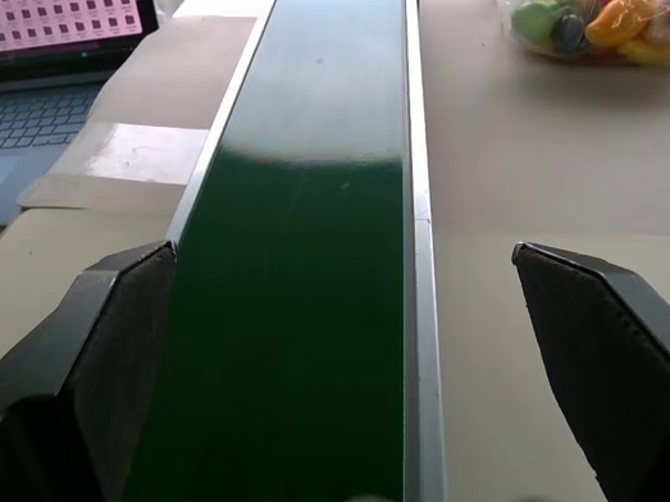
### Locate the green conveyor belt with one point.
column 305, row 233

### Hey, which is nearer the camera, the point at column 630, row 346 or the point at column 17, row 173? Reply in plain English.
Pretty sure it's the point at column 630, row 346.

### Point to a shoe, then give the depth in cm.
I don't see the shoe anywhere in the frame.

